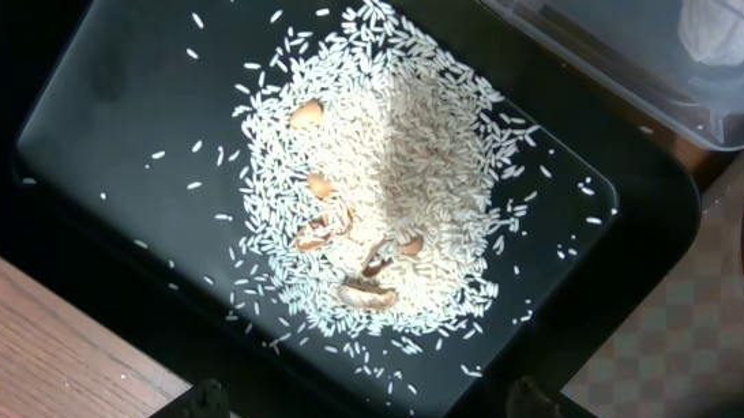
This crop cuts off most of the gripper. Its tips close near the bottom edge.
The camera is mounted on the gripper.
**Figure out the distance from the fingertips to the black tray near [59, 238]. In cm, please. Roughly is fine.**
18cm

